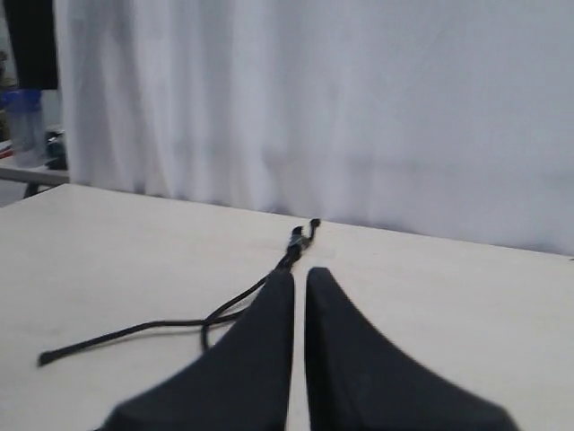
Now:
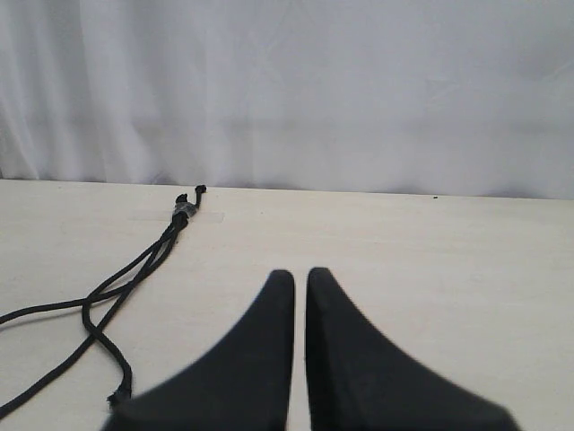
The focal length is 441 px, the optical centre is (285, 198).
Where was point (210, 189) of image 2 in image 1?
[324, 223]
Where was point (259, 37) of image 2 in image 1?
[391, 80]
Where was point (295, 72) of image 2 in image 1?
[425, 116]
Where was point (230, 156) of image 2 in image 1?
[348, 194]
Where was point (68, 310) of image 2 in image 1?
[189, 328]
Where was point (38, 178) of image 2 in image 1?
[173, 197]
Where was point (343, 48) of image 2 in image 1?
[480, 95]
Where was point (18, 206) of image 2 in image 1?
[156, 221]
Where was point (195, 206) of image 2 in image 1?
[309, 239]
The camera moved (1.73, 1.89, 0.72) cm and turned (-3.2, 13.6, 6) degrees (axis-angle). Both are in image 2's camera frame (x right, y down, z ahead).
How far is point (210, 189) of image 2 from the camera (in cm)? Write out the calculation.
In image 1: (324, 223)
Lens distortion: small
Without the rotation = (324, 223) rotated by (3.2, -13.6, -6) degrees = (220, 200)
Parallax in y = 200 - 189 = 11 px
Pixels from centre = 200 - 198 = 2 px
Depth = (focal length * move down - pixels from centre * move ahead) / parallax = (441 * 1.89 - 2 * 0.72) / 11 = (833.49 - 1.44) / 11 = 832.05 / 11 = 75.6 cm
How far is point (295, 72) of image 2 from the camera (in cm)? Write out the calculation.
In image 1: (425, 116)
Lens distortion: small
Without the rotation = (425, 116) rotated by (3.2, -13.6, -6) degrees = (307, 86)
Parallax in y = 86 - 72 = 14 px
Pixels from centre = 86 - 198 = -112 px
Depth = (focal length * move down - pixels from centre * move ahead) / parallax = (441 * 1.89 - (-112) * 0.72) / 14 = (833.49 - (-80.64)) / 14 = 914.13 / 14 = 65.3 cm
